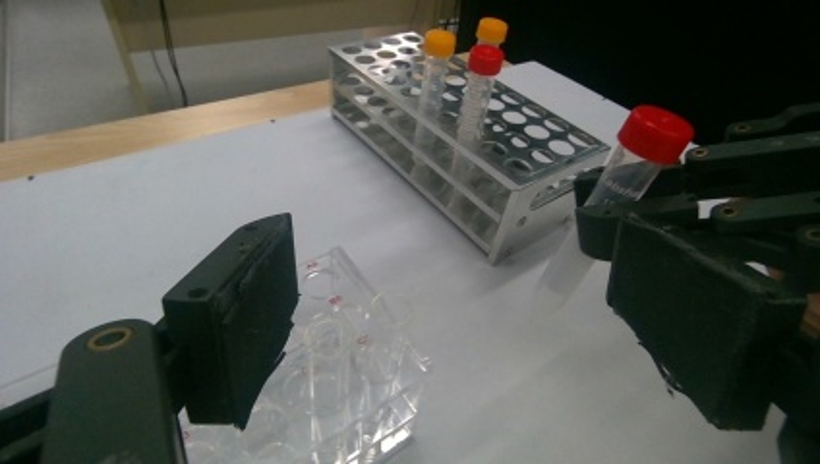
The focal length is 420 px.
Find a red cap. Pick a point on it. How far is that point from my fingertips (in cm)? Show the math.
Where the fingertips would meet: at (448, 256), depth ≈ 11.2 cm
Red cap: at (656, 134), depth ≈ 13.3 cm
Forward = object depth - fingertip depth = 13.3 - 11.2 = 2.1 cm
Right of the fingertips ≈ 6.9 cm
Down from the fingertips ≈ -3.8 cm
Distance = √(forward² + right² + down²) = √(2.1² + 6.9² + (-3.8)²) = 8.2 cm
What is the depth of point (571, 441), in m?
0.221
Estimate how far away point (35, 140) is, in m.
0.391
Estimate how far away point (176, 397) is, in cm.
6.5
